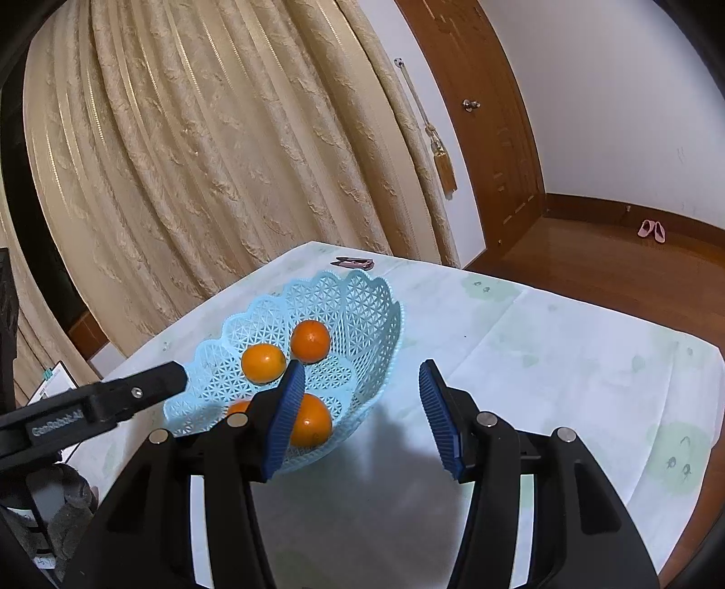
Input: Give the depth of the basket located at (356, 305) relative to the camera. Spell it out.
Output: Ten inches
Input: Estimate how far from the lens the cloth located at (376, 514) is. Spell it out.
Output: Five inches
Input: Estimate depth: the orange located at (311, 336). Spell it out.
Output: Nine inches
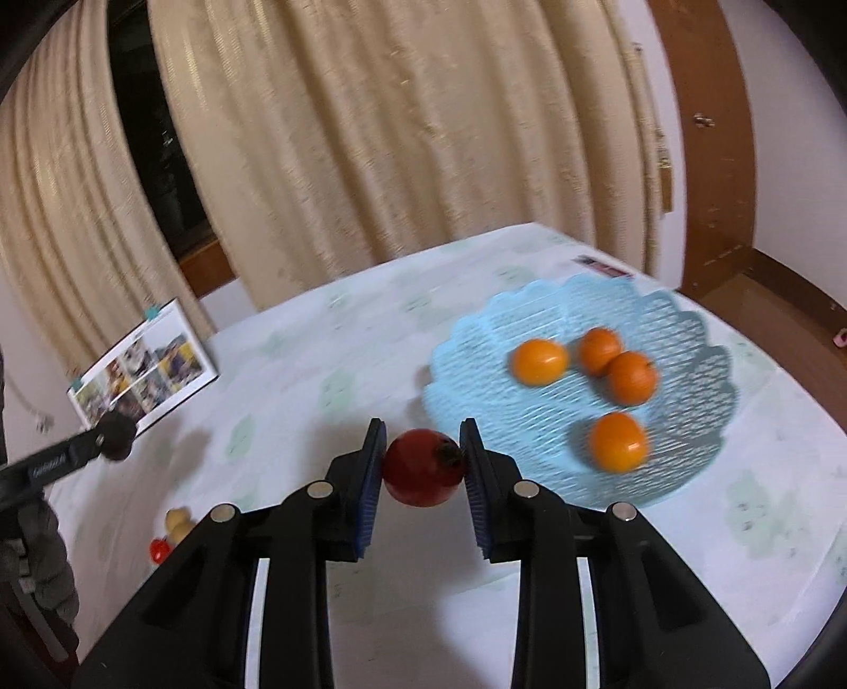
Input: Give the depth of the orange located at (619, 443) relative to the camera. Spell it out.
Output: Six inches
Input: Estimate how far from the lens the red fruit located at (422, 465) is. Spell it out.
Output: Four inches
Input: Estimate depth: the blue lattice basket located at (542, 426). Spell it out.
Output: Nine inches
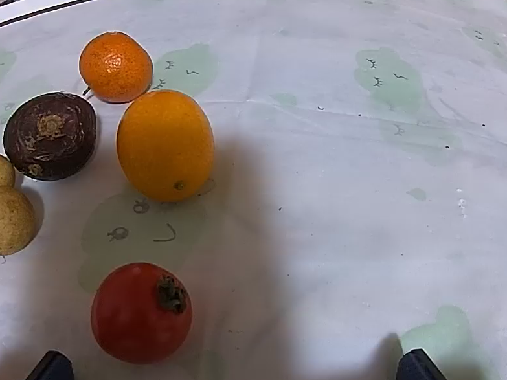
Input: Give the depth of the dark brown fruit located at (49, 136) relative to the camera. Spell it out.
Output: Six inches
Input: Estimate how far from the lens the tangerine located at (164, 136) is. Spell it out.
Output: Five inches
Input: Estimate depth: the red tomato located at (139, 309). Spell it out.
Output: Four inches
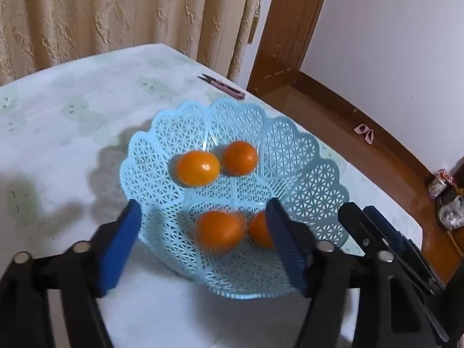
Input: Give the depth of the small orange fruit located at (196, 167) relative to the camera. Spell it out.
Output: Eight inches
Input: Estimate how far from the lens the light blue lattice basket located at (291, 172) is. Spell it out.
Output: Ten inches
